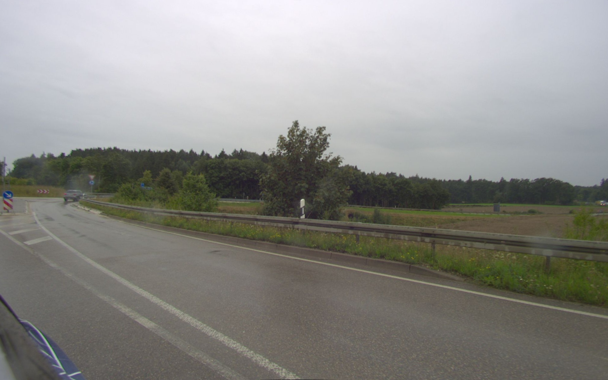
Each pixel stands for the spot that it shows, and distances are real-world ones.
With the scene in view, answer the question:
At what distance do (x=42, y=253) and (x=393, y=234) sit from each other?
28.5 feet

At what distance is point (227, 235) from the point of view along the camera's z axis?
36.7 ft

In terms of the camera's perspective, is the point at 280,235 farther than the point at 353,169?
No

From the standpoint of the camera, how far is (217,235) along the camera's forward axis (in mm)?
11484

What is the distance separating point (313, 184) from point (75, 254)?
33.8 feet

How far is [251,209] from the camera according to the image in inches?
3010

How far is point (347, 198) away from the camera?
45.8ft

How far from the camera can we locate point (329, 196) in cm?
1462

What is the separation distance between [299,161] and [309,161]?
3.48 ft

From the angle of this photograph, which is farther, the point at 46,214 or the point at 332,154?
the point at 46,214

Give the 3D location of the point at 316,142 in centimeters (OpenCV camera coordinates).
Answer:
(81, -221, 1527)

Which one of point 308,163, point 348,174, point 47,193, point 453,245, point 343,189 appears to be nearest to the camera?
point 453,245

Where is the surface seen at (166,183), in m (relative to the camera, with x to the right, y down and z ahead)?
(-24.51, -1.05, 58.13)

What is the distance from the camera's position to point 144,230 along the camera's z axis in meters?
14.3

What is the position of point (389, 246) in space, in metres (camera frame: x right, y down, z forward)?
(3.97, 2.47, 13.97)

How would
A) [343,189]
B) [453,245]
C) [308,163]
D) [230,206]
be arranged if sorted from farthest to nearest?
1. [230,206]
2. [308,163]
3. [343,189]
4. [453,245]

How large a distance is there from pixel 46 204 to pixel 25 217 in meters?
38.5

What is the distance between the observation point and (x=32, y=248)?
868cm

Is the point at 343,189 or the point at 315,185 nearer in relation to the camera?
the point at 343,189

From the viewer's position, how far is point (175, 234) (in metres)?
13.2

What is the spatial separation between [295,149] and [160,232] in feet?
22.4

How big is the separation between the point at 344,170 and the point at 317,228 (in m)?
6.72

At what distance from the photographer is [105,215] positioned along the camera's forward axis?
24503 mm
